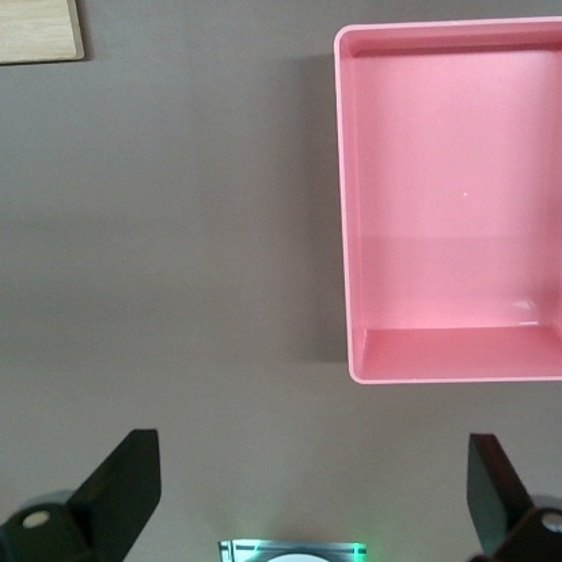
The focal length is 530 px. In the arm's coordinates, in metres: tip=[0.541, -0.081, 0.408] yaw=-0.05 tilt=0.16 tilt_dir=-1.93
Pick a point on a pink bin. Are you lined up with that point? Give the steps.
Pink bin: pixel (483, 128)
Going straight down, the gripper lands at: (356, 212)
Offset right in the image ≈ 0.128 m
Offset up in the image ≈ 0.080 m
Image right, in the arm's axes = (cos(yaw), sin(yaw)) = (cos(-0.05), sin(-0.05)) = (0.999, -0.050)
Image up, in the arm's axes = (-sin(yaw), cos(yaw)) = (0.050, 0.999)
Move = offset right · image right + offset up · image up = 0.128 · (0.999, -0.050) + 0.080 · (0.050, 0.999) = (0.132, 0.074) m
New position = tip + move = (0.541, -0.081) + (0.132, 0.074) = (0.673, -0.007) m
Distance to move = √(0.132² + 0.074²) = 0.151 m
Lined up (within 0.02 m)? 0.151 ≥ 0.02, so no
